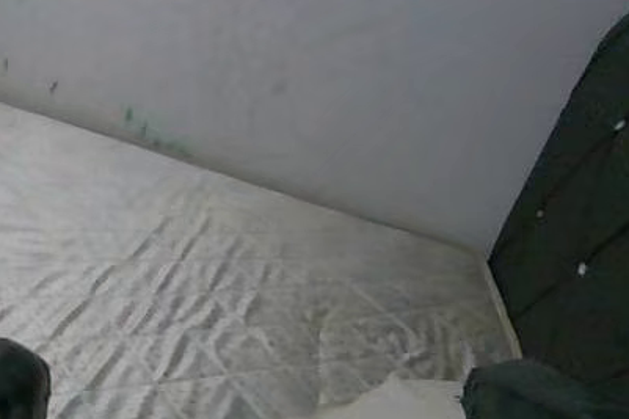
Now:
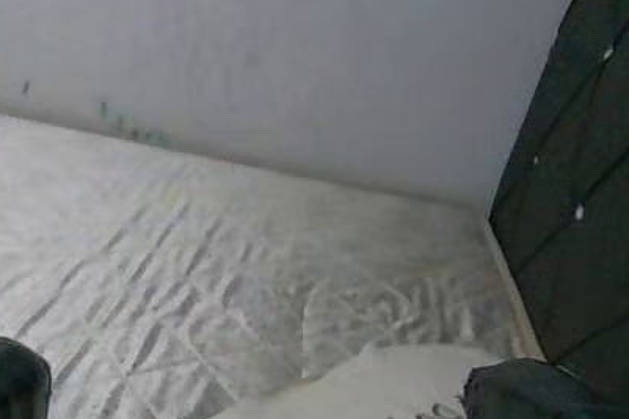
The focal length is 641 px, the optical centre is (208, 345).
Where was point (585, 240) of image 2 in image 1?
[586, 297]
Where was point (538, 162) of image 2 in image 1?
[542, 216]
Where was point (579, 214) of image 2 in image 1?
[581, 271]
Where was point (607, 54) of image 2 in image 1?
[619, 125]
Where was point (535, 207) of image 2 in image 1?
[537, 258]
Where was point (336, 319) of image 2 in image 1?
[350, 346]
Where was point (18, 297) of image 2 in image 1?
[52, 296]
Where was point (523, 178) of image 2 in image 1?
[526, 228]
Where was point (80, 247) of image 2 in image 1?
[109, 252]
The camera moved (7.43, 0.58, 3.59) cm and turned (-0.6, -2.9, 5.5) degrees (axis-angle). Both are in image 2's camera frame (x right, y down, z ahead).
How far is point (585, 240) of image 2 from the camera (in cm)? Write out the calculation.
In image 1: (586, 297)
Lens distortion: small
Without the rotation = (586, 297) rotated by (0.6, 2.9, -5.5) degrees = (625, 250)
Disparity in x = 625 - 585 = 40 px
Pixels from centre = 625 - 208 = 417 px
Depth = (focal length · move right - pixels from centre · move ahead) / disparity = (641 · 7.43 - 417 · 3.59) / 40 = (4762.63 - 1497.03) / 40 = 3265.6 / 40 = 81.6 cm
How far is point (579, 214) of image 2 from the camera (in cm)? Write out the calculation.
In image 1: (581, 271)
Lens distortion: small
Without the rotation = (581, 271) rotated by (0.6, 2.9, -5.5) degrees = (617, 224)
Disparity in x = 617 - 579 = 38 px
Pixels from centre = 617 - 208 = 409 px
Depth = (focal length · move right - pixels from centre · move ahead) / disparity = (641 · 7.43 - 409 · 3.59) / 38 = (4762.63 - 1468.31) / 38 = 3294.32 / 38 = 86.7 cm
